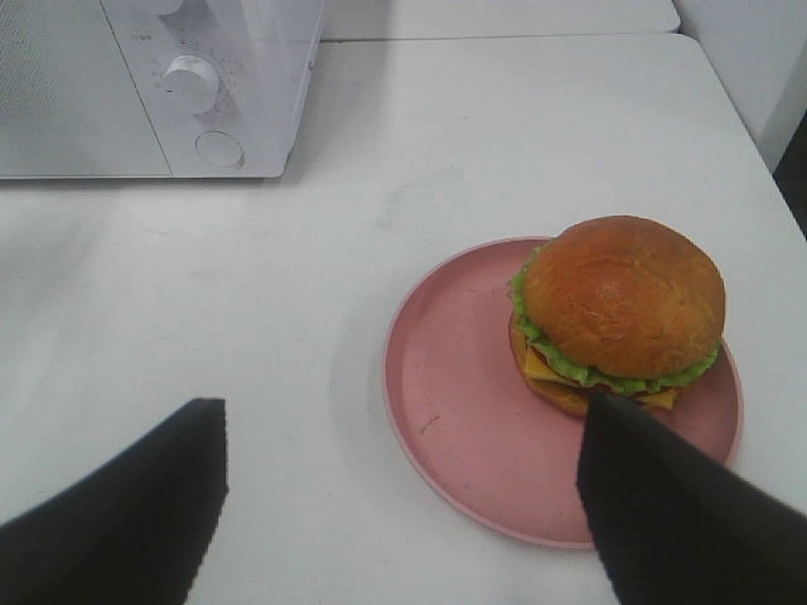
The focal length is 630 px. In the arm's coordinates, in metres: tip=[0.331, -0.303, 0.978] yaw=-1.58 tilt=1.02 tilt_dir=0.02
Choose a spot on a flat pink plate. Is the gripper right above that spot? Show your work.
Flat pink plate: at (468, 417)
Spot straight below the gripper: below the image
Gap right in the image ≈ 0.033 m
Gap up in the image ≈ 0.117 m
Image right, in the arm's axes = (cos(yaw), sin(yaw)) = (cos(-1.58), sin(-1.58)) = (-0.009, -1.000)
Image up, in the arm's axes = (-sin(yaw), cos(yaw)) = (1.000, -0.009)
Move = gap right × image right + gap up × image up = 0.033 × (-0.009, -1.000) + 0.117 × (1.000, -0.009) = (0.117, -0.034) m
New position = tip + move = (0.331, -0.303) + (0.117, -0.034) = (0.448, -0.337) m
Length of the move = √(0.117² + (-0.034)²) = 0.122 m
Lined up (within 0.02 m)? 0.122 ≥ 0.02, so no
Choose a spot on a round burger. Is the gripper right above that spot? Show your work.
Round burger: at (622, 311)
Spot straight below the gripper: below the image
Gap right in the image ≈ 0.108 m
Gap up in the image ≈ 0.133 m
Image right, in the arm's axes = (cos(yaw), sin(yaw)) = (cos(-1.58), sin(-1.58)) = (-0.009, -1.000)
Image up, in the arm's axes = (-sin(yaw), cos(yaw)) = (1.000, -0.009)
Move = gap right × image right + gap up × image up = 0.108 × (-0.009, -1.000) + 0.133 × (1.000, -0.009) = (0.132, -0.109) m
New position = tip + move = (0.331, -0.303) + (0.132, -0.109) = (0.463, -0.412) m
Length of the move = √(0.132² + (-0.109)²) = 0.171 m
Lined up (within 0.02 m)? 0.171 ≥ 0.02, so no
